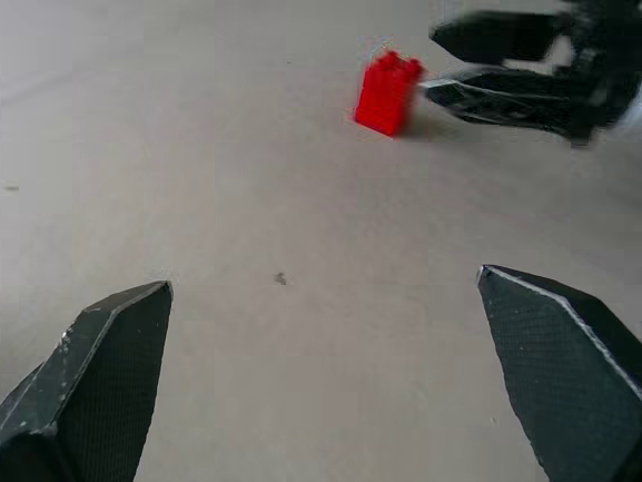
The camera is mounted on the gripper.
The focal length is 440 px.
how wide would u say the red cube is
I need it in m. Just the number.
0.034
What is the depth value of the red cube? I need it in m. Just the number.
0.271
